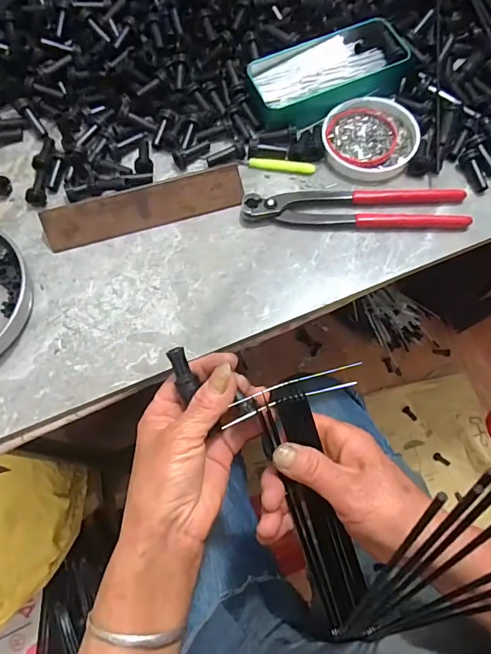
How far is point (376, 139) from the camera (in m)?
0.407
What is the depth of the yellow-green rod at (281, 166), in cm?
41.1
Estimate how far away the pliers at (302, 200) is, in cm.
38.6
